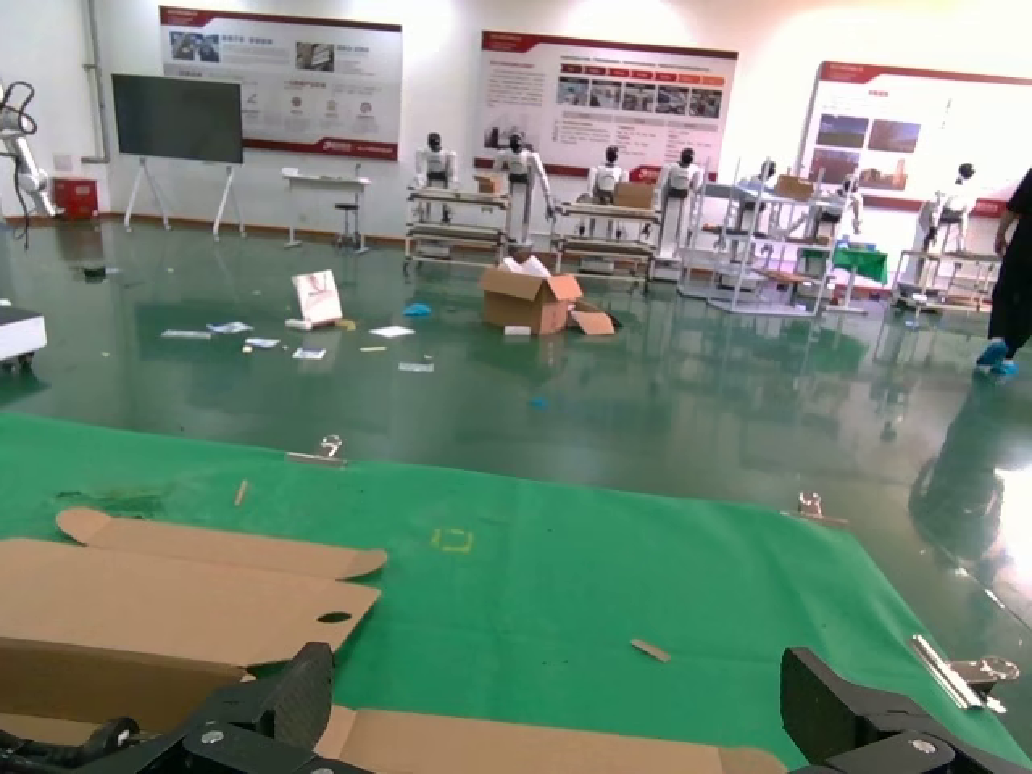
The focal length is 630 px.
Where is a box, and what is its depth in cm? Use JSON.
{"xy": [518, 299], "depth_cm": 432.5}
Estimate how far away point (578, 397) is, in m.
3.252
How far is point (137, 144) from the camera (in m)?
5.985
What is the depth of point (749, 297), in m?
5.217
